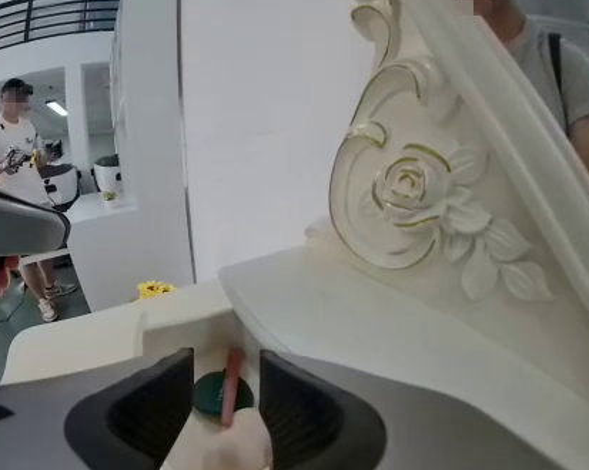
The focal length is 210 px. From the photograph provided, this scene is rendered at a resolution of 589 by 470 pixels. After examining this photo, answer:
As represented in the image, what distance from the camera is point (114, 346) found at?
6.89 inches

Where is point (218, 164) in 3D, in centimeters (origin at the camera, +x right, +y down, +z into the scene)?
(-22.1, -22.0, 61.4)

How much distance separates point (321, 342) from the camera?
0.464ft

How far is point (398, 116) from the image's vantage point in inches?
6.91

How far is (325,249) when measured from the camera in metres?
0.258

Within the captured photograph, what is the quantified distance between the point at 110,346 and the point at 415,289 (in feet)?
1.092

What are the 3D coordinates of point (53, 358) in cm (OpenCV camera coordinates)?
(-26.8, 14.8, 12.5)

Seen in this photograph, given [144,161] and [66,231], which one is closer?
[66,231]

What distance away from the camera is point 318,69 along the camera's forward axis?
11.52 inches

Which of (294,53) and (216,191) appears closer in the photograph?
(294,53)

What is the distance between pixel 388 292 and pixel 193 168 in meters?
0.839

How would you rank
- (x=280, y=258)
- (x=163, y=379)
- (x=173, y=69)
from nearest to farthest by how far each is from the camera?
1. (x=163, y=379)
2. (x=280, y=258)
3. (x=173, y=69)

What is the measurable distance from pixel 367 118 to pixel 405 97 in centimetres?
4.0

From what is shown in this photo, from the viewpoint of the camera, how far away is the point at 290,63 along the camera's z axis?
1.082ft

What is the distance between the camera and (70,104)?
130.1 centimetres

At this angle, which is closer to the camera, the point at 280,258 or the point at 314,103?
the point at 280,258

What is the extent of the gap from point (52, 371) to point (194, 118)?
847 mm

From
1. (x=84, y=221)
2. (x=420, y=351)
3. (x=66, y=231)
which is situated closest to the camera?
(x=66, y=231)

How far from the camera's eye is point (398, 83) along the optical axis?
16.5 centimetres

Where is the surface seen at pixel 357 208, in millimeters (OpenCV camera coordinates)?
(62, -26, 218)

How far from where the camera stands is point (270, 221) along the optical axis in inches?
18.69

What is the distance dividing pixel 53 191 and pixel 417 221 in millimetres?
2269

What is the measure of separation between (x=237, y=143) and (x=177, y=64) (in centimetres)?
64.9
